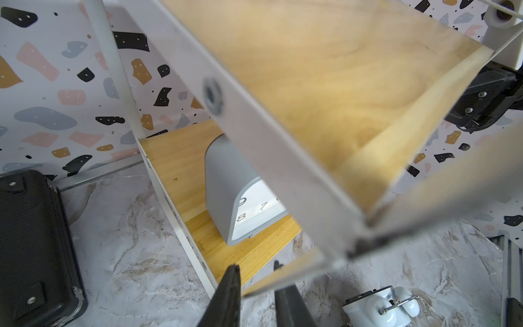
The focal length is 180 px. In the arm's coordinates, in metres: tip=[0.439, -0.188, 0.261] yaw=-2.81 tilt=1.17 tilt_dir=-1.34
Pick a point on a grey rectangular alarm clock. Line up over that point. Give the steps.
Grey rectangular alarm clock: at (246, 208)
Where the gripper would land: (221, 312)
Error right in the picture ≈ -0.004 m
Error up in the picture ≈ 0.049 m
Picture right, in the arm's axes = (cos(yaw), sin(yaw)) = (cos(-2.81), sin(-2.81)) = (-0.946, -0.326)
Picture up, in the arm's axes = (-sin(yaw), cos(yaw)) = (0.326, -0.946)
Move = error right * picture right + error up * picture up = -0.004 * (-0.946, -0.326) + 0.049 * (0.326, -0.946) = (0.020, -0.045) m
New position = tip + move = (0.439, -0.188) + (0.020, -0.045) = (0.459, -0.233) m
Length of the move = sqrt(0.020^2 + (-0.045)^2) = 0.049 m
Lined up already (within 0.02 m)? 0.049 >= 0.02, so no
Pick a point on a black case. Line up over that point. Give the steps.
Black case: at (42, 297)
Where the gripper would land: (221, 312)
Error right in the picture ≈ -0.199 m
Error up in the picture ≈ 0.005 m
Picture right, in the arm's axes = (cos(yaw), sin(yaw)) = (cos(-2.81), sin(-2.81)) = (-0.946, -0.326)
Picture up, in the arm's axes = (-sin(yaw), cos(yaw)) = (0.326, -0.946)
Move = error right * picture right + error up * picture up = -0.199 * (-0.946, -0.326) + 0.005 * (0.326, -0.946) = (0.190, 0.060) m
New position = tip + move = (0.439, -0.188) + (0.190, 0.060) = (0.629, -0.128) m
Length of the move = sqrt(0.190^2 + 0.060^2) = 0.199 m
Lined up already (within 0.02 m)? 0.199 >= 0.02, so no
